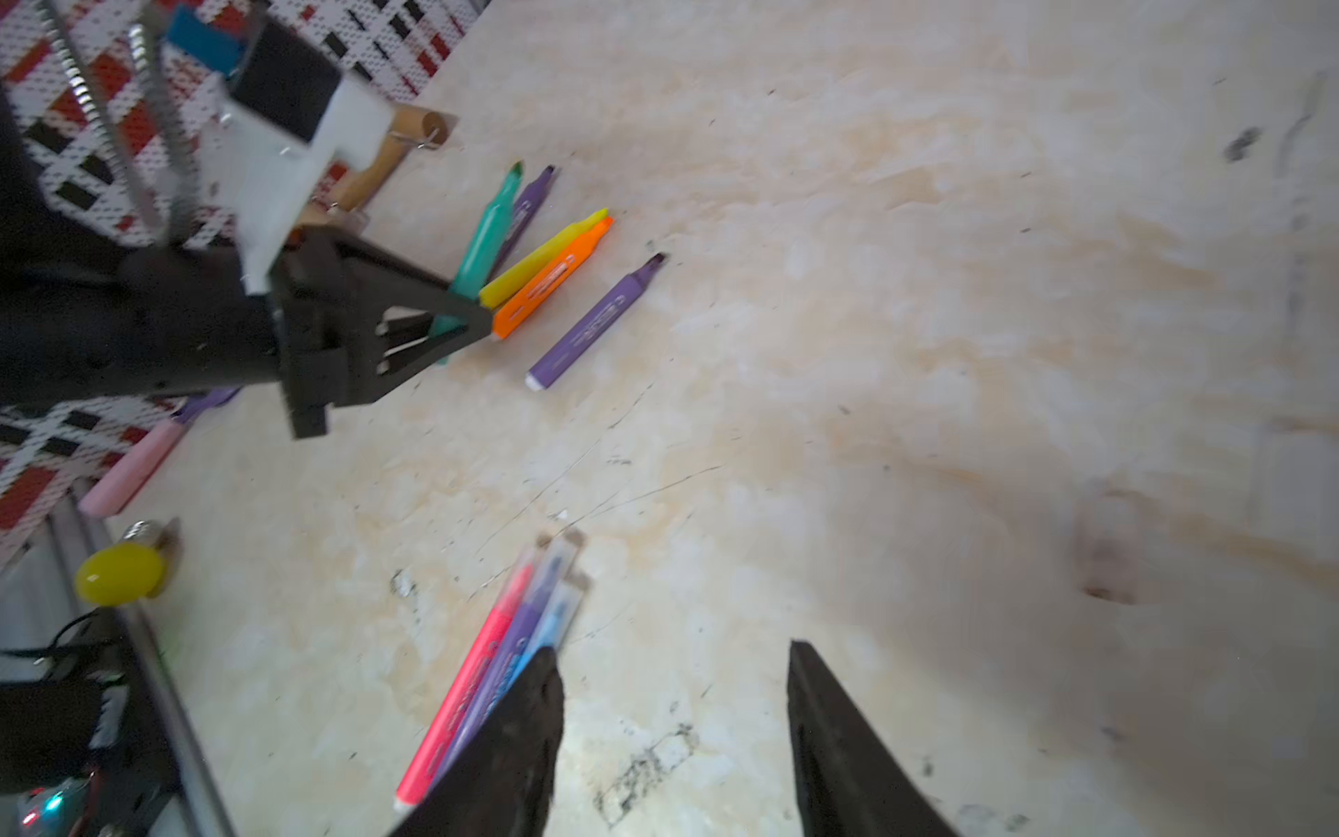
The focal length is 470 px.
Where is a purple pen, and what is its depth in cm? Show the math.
Location: (625, 291)
Endpoints: (530, 387), (664, 253)
Span in pixels = √((664 − 530)² + (387 − 253)²) = 190 px
Actual span ≈ 12.7 cm
Distance from the camera = focal length × actual span / span in pixels = 470 × 12.7 / 190 = 31.4 cm
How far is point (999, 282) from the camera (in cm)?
24.5
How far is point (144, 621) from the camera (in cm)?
38.0
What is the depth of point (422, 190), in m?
0.488
